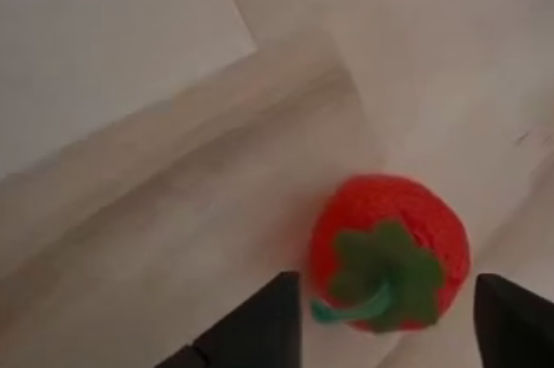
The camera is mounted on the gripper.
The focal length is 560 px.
In the wrist view, the vertical jog that puts the tool tip in line with the red strawberry @ column 386, row 251 is 0.004 m up.
The forward distance from the fingertips along the tool axis to the red strawberry @ column 386, row 251 is 0.017 m.
